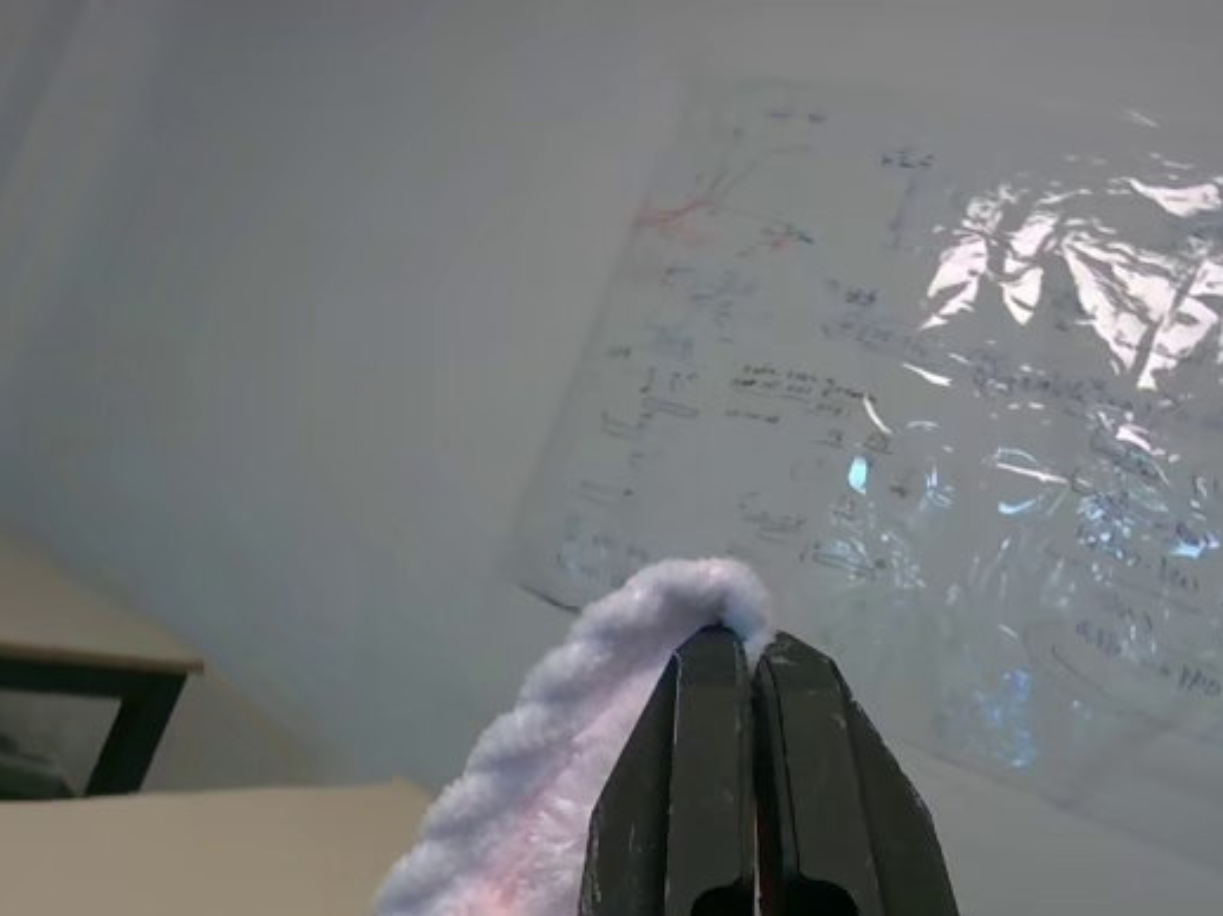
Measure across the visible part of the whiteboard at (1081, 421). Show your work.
Real size: about 80.6 cm
Endpoints: (954, 760), (1191, 129)
Apparent size = sqrt((1191 - 954)^2 + (760 - 129)^2) = 674 px
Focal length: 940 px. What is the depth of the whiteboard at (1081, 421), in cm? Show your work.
Distance = focal length * real size / apparent size = 940 * 80.6 / 674 = 112.4 cm
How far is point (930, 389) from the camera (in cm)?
118.8
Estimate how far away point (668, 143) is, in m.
1.40
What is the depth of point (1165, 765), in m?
1.02
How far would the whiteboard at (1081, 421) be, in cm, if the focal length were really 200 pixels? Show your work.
Distance = focal length * real size / apparent size = 200 * 80.6 / 674 = 23.9 cm
